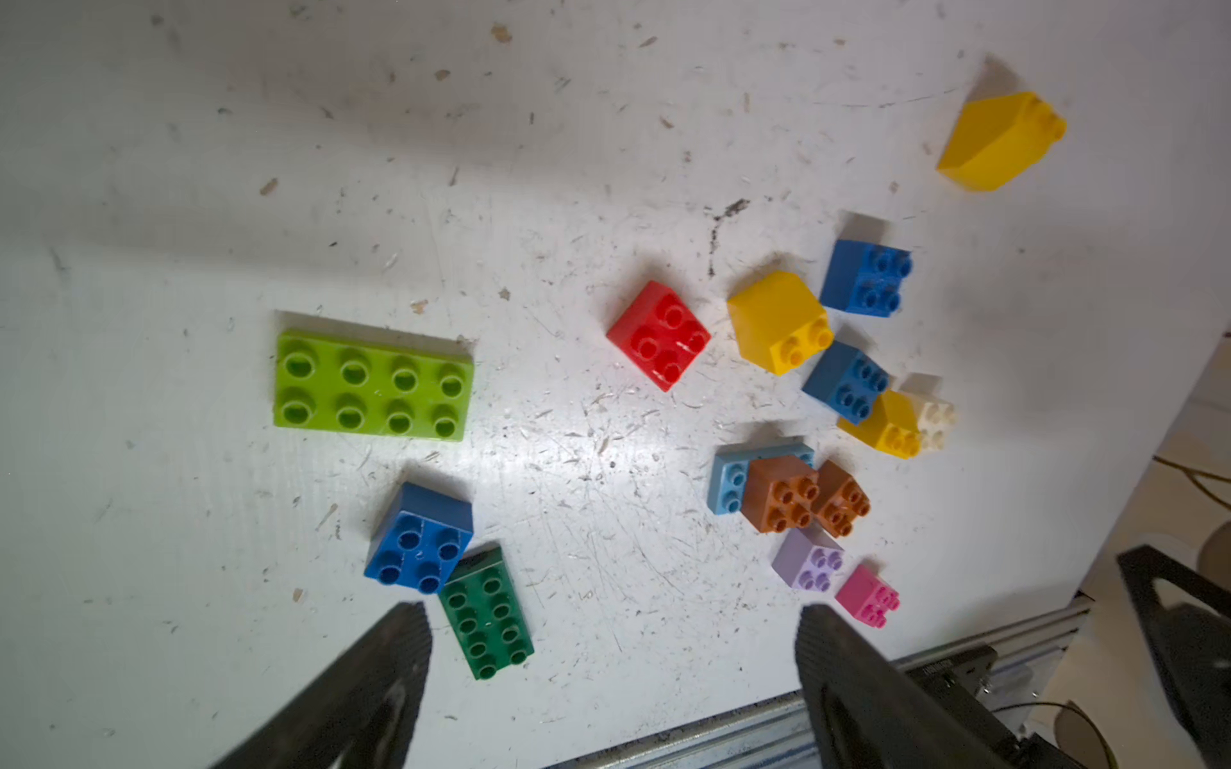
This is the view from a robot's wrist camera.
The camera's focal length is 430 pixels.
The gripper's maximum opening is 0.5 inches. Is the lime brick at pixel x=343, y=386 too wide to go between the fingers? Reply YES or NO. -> YES.
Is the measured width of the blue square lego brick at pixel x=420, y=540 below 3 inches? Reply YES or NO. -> YES.
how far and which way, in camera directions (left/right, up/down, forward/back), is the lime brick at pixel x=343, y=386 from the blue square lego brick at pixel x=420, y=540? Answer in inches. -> 1 inch left, 2 inches up, 1 inch back.
